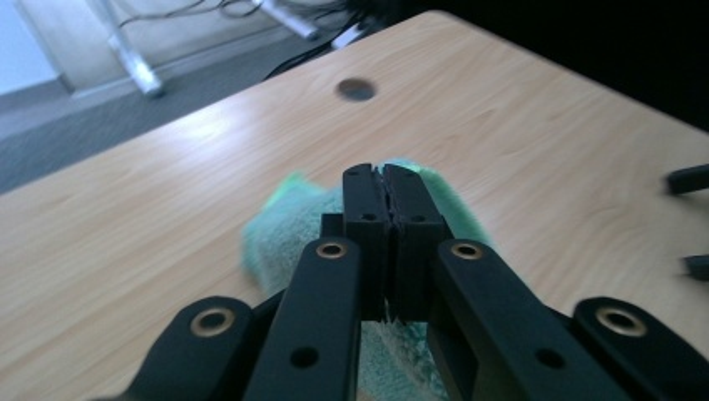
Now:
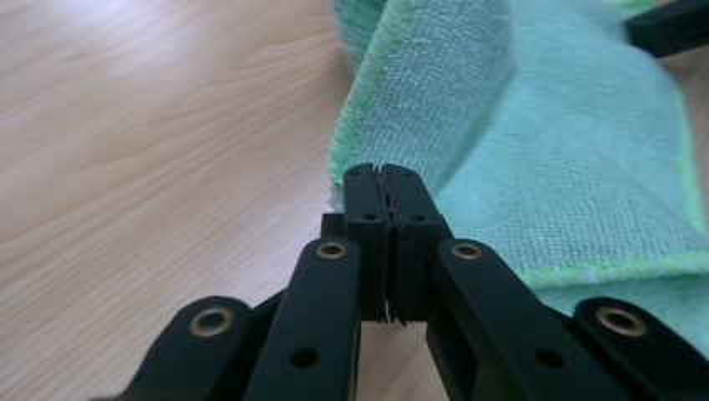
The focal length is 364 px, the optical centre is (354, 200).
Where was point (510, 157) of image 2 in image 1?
hidden
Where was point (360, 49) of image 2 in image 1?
hidden
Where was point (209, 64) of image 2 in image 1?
hidden
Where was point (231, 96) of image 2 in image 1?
hidden
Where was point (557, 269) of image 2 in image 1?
out of view
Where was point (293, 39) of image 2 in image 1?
hidden
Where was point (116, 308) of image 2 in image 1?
out of view
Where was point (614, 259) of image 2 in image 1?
out of view
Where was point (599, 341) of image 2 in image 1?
on the gripper
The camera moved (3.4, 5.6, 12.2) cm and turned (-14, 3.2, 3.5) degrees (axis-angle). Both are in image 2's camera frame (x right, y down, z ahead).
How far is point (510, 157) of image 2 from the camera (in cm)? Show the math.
Match in image 1: hidden, so can't triangulate
Depth ≈ 13.9 cm
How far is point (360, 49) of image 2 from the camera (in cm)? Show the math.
Match in image 1: hidden, so can't triangulate
Depth ≈ 15.5 cm
